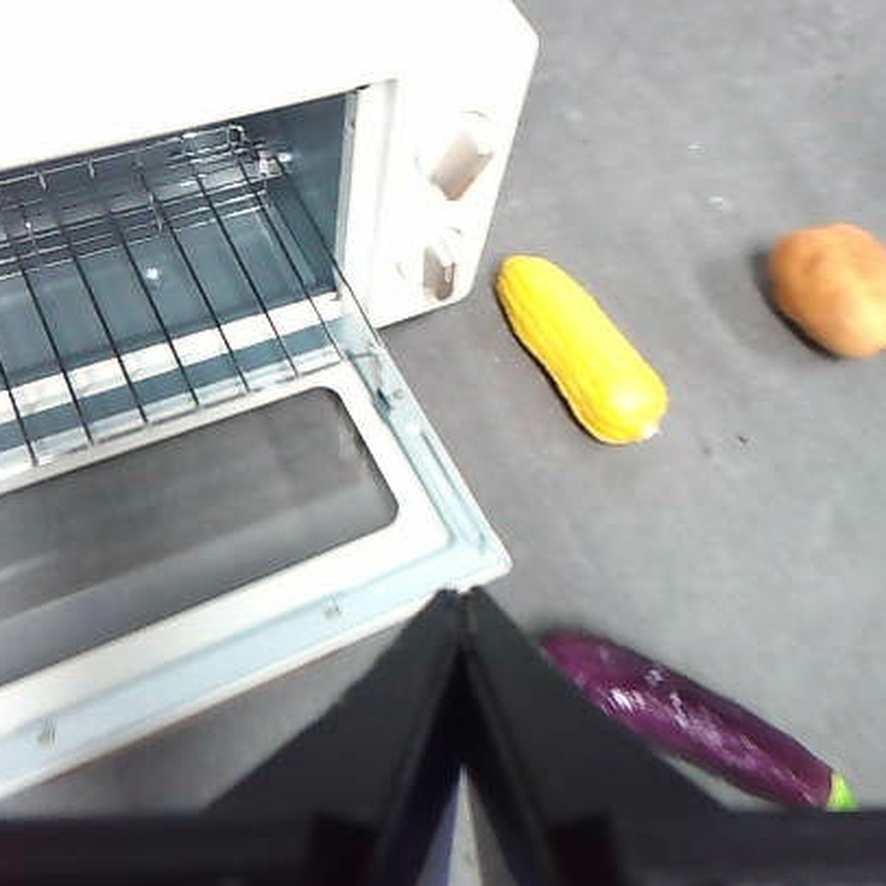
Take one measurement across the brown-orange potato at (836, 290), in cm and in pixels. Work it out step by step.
Physical size ≈ 8.4 cm
Endpoints: (808, 227), (866, 357)
Apparent size = √((866 - 808)² + (357 - 227)²) = 142 px
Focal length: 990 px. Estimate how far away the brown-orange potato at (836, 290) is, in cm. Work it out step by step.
Depth = focal length · physical size / apparent size = 990 · 8.4 / 142 = 58.6 cm
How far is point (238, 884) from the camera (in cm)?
5.2
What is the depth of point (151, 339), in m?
0.507
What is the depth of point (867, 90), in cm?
74.0
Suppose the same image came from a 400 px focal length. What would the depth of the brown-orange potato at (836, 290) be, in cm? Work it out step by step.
Depth = focal length · physical size / apparent size = 400 · 8.4 / 142 = 23.7 cm
